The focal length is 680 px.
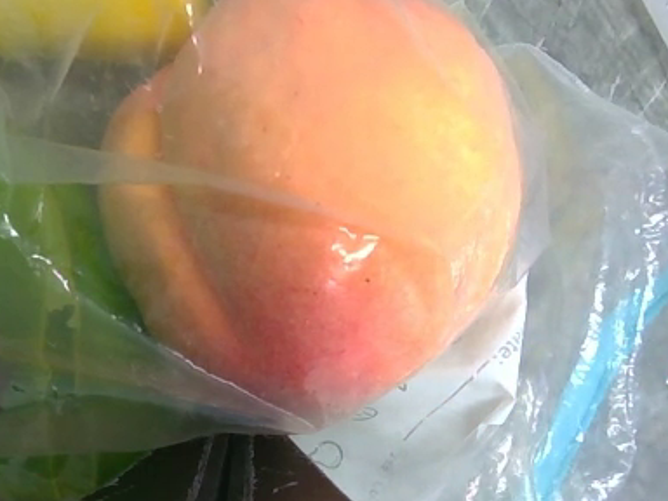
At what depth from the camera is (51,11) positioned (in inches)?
5.27

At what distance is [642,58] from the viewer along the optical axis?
1.004 ft

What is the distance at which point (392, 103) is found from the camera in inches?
4.52

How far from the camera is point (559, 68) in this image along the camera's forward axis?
26.6 centimetres

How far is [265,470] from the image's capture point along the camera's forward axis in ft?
0.294

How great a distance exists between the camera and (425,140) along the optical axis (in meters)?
0.115

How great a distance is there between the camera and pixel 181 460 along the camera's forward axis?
0.092 m
